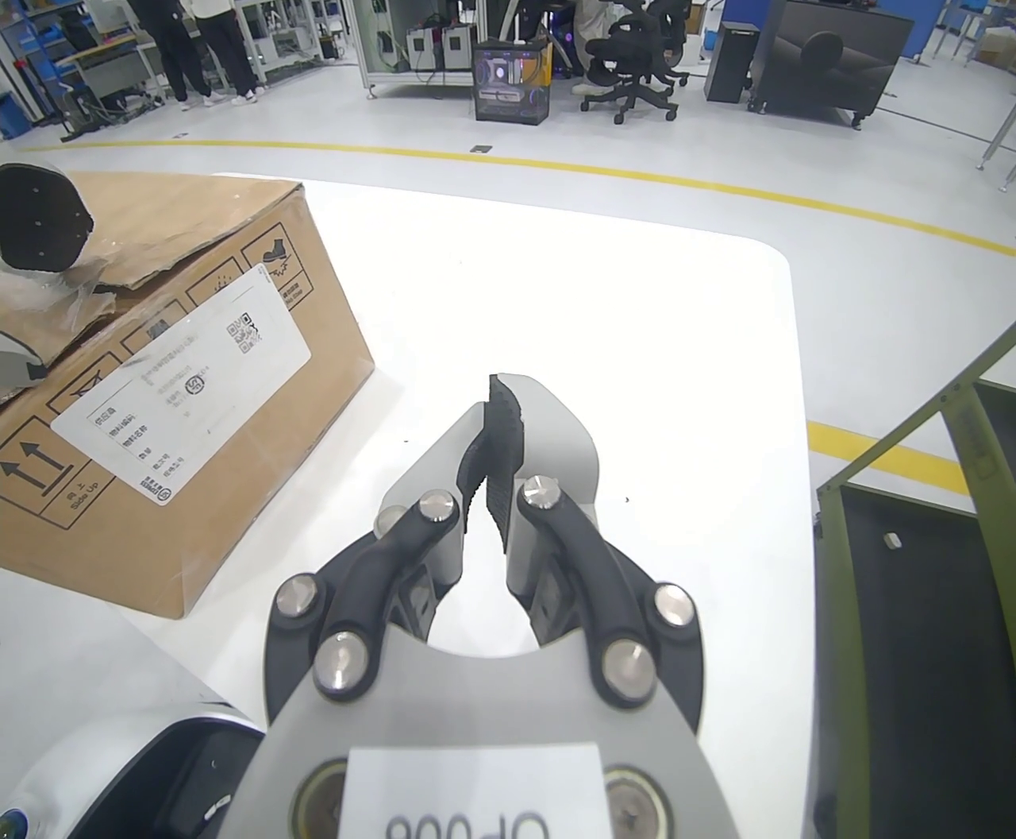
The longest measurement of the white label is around 12 centimeters.
